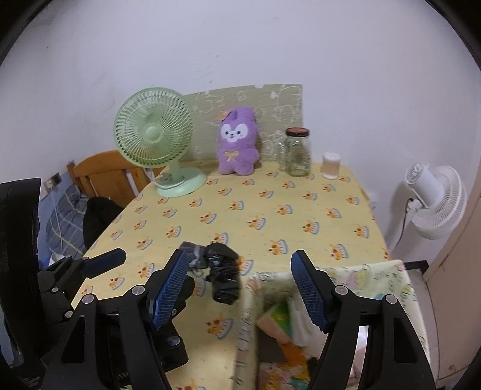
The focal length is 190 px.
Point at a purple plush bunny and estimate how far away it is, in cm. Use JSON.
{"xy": [237, 153], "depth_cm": 55.0}
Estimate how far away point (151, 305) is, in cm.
6.6
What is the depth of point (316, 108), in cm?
50.3
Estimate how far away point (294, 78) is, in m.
0.46
